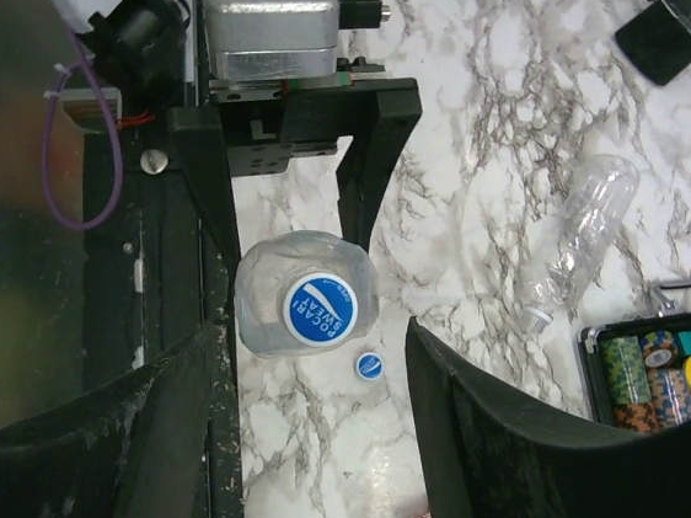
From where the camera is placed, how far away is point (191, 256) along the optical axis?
52.6cm

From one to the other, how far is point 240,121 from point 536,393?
1.470 ft

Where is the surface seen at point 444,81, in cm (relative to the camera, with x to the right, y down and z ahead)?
(12.1, -21.6, 59.8)

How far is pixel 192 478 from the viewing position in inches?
4.54

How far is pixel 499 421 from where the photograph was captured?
0.07 m

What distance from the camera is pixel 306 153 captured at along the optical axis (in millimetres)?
294

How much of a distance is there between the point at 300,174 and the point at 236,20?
0.41 meters

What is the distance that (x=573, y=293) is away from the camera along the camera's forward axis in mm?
560

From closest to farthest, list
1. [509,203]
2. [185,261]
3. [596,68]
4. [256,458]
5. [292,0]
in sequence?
[292,0]
[256,458]
[185,261]
[509,203]
[596,68]

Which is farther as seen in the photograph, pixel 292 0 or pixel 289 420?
pixel 289 420

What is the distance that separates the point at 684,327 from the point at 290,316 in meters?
0.52

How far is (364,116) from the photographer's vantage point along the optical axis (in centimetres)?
23.5

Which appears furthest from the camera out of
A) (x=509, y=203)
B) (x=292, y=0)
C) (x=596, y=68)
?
(x=596, y=68)

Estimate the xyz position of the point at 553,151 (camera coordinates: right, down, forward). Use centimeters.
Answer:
(25.3, -13.0, 59.4)

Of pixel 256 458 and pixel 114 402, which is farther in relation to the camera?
pixel 256 458

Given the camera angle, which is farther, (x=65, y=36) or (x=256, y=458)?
(x=65, y=36)

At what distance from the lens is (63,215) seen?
1.683ft

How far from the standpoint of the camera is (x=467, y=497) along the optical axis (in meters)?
0.08

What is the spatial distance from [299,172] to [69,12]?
0.26 meters

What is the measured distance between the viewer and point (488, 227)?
0.57 meters

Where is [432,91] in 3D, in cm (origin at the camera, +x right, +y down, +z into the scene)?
(10.5, -20.3, 59.4)

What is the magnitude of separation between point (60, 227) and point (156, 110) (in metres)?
0.17

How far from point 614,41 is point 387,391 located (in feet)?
1.75
